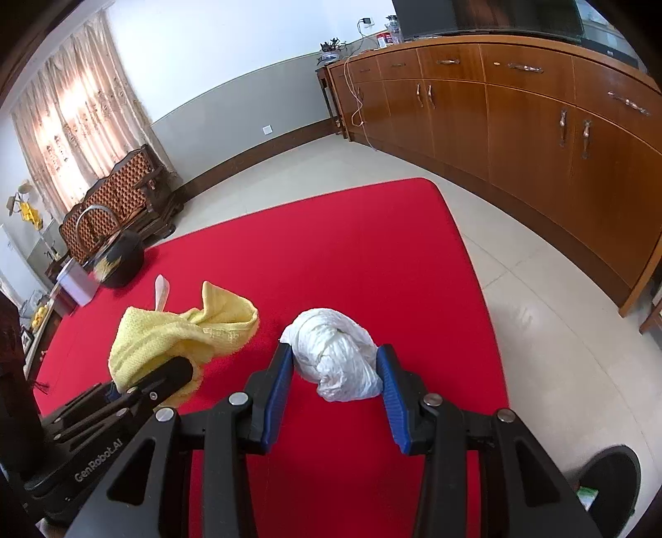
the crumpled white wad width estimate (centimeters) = 3
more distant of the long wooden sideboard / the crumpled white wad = long wooden sideboard
